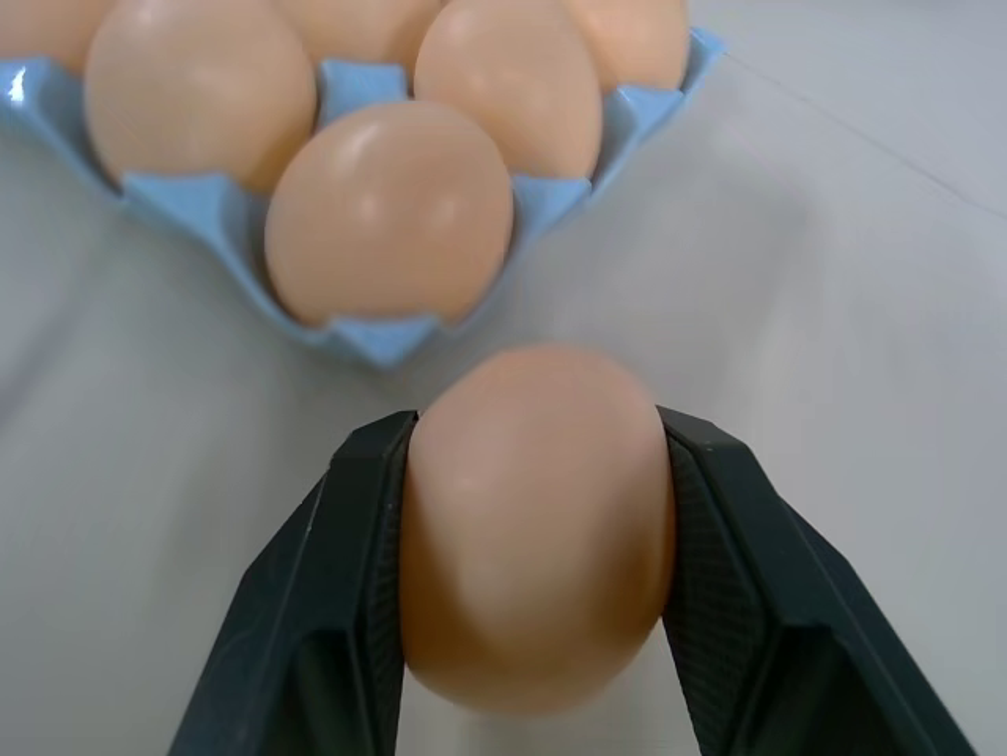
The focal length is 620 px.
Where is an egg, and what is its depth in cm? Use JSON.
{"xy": [537, 552], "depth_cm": 6.9}
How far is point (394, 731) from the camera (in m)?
0.066
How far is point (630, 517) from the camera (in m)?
0.072
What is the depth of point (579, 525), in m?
0.070
